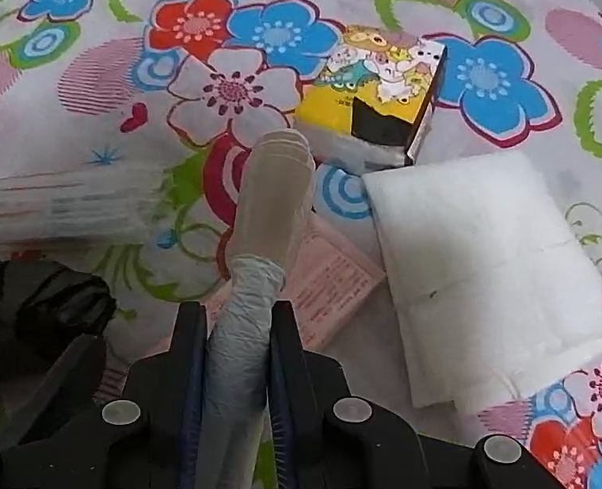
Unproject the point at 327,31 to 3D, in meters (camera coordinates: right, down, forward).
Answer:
(0.017, -0.116, 0.251)

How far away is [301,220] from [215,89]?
13.7cm

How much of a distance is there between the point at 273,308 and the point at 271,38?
186 millimetres

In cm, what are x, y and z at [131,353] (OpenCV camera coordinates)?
(-5.9, 4.0, 16.3)

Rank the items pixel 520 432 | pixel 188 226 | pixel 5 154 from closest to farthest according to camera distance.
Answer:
1. pixel 520 432
2. pixel 188 226
3. pixel 5 154

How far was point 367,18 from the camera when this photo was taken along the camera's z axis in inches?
10.17

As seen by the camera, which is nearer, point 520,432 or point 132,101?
point 520,432

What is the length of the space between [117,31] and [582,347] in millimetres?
286

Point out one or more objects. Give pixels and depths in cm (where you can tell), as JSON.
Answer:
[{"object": "yellow tissue pack", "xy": [379, 95], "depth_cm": 19.0}, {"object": "pink packet", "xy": [328, 278], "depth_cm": 16.9}, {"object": "flowered tablecloth", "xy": [498, 16], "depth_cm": 26.3}, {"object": "folded white cloth", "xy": [482, 270], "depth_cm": 15.2}, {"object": "clear plastic packet", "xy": [55, 198]}]

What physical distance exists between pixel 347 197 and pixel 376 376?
7.3 centimetres

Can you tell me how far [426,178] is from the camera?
6.82 inches

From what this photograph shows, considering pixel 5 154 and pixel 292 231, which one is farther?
pixel 5 154

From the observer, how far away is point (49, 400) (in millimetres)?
98

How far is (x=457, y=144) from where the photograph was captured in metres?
0.209

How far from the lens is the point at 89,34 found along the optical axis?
0.259 metres

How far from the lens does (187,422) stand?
3.15 inches

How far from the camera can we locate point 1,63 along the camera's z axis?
0.821 ft

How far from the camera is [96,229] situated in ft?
0.555
